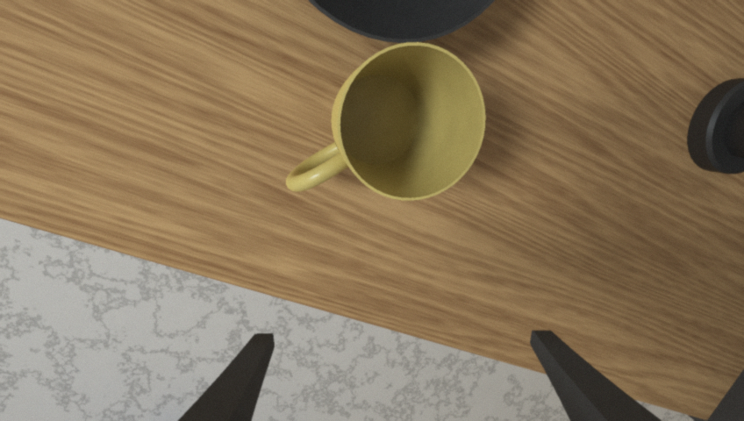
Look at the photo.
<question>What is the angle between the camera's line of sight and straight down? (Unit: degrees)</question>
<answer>19</answer>
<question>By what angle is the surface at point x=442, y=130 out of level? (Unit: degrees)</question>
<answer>87</answer>
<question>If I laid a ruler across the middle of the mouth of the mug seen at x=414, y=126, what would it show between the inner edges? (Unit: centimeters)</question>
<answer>8</answer>
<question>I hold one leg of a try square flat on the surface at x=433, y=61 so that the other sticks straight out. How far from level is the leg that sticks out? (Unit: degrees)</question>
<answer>1</answer>
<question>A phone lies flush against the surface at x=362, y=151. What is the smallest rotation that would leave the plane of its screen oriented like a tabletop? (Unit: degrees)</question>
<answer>0</answer>
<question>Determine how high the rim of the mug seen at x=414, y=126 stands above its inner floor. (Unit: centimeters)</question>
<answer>10</answer>
